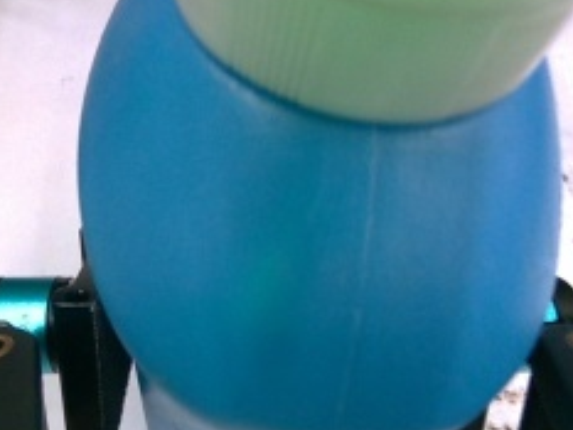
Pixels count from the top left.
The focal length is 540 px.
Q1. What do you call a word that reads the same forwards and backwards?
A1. A word that reads the same in both directions is called a palindrome.

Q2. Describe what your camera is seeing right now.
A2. A smooth blue rounded container with a pale green top fills most of the view. Black gripper parts with teal pieces show at the lower left and right edges, and the background is whitish.

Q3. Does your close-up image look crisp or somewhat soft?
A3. Somewhat soft

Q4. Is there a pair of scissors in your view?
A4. No, there isn't.

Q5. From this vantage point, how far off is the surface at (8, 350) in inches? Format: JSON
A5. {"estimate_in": 2.5}

